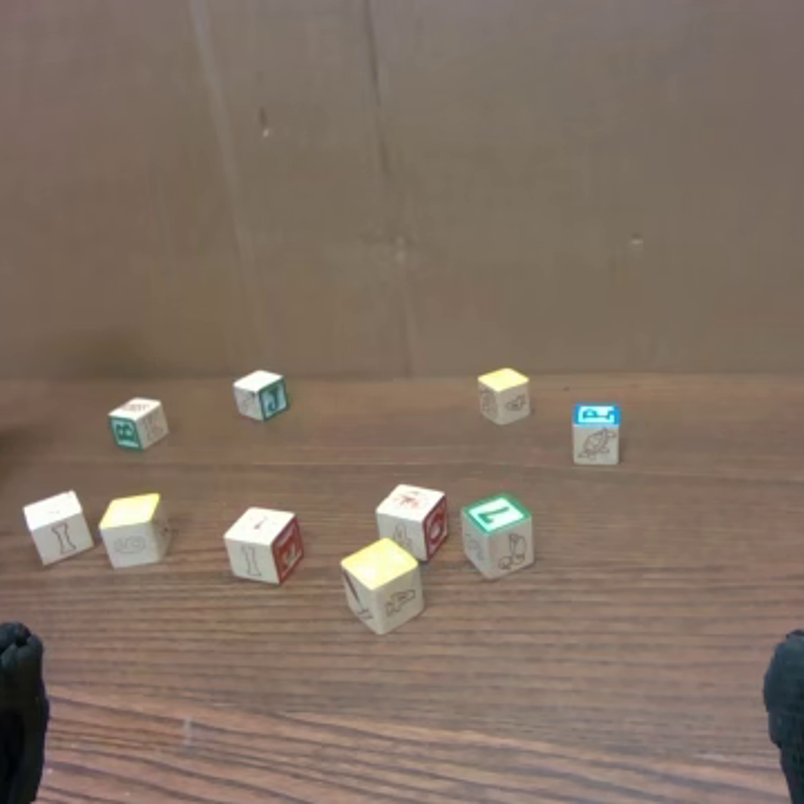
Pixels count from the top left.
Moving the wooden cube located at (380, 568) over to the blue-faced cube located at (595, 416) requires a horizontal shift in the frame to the right.
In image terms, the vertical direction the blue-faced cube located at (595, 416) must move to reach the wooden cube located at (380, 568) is down.
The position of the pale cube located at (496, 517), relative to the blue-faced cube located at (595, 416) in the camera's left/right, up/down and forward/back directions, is 74 millimeters to the left, 52 millimeters down and 90 millimeters back.
